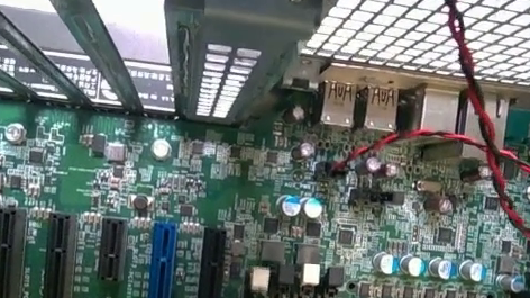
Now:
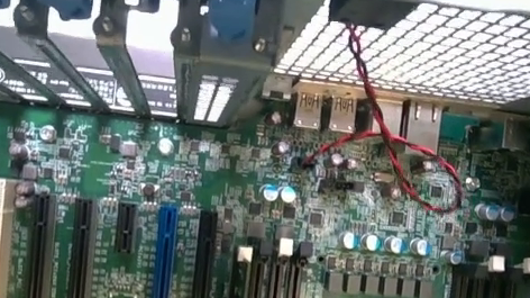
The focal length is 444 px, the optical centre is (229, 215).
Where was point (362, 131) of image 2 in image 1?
[405, 129]
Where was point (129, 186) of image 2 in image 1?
[117, 197]
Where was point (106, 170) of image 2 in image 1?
[87, 178]
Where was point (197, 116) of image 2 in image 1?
[200, 110]
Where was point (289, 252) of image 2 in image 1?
[314, 280]
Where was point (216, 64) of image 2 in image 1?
[229, 22]
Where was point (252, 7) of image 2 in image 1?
out of view
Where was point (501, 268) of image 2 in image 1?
out of view
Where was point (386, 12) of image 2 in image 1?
out of view
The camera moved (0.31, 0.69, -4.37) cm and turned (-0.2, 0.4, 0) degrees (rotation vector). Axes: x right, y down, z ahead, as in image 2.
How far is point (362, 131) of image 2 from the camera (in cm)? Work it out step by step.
In image 1: (405, 129)
Lens distortion: small
With the camera's turn undone = (405, 129) rotated by (0.2, -0.4, 0) degrees = (402, 128)
Shift in x = 402 - 362 = 40 px
Pixels from centre = 402 - 229 = 173 px
Depth = (focal length · move right - pixels from centre · move ahead) / shift = (444 · 0.31 - 173 · (-4.37)) / 40 = (137.64 - (-756.01)) / 40 = 893.65 / 40 = 22.3 cm
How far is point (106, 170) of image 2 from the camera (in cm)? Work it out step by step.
In image 1: (87, 178)
Lens distortion: small
With the camera's turn undone = (87, 178) rotated by (0.2, -0.4, 0) degrees = (84, 176)
Shift in x = 84 - 106 = -22 px
Pixels from centre = 84 - 229 = -145 px
Depth = (focal length · move right - pixels from centre · move ahead) / shift = (444 · 0.31 - (-145) · (-4.37)) / (-22) = (137.64 - 633.65) / (-22) = -496.01 / (-22) = 22.5 cm
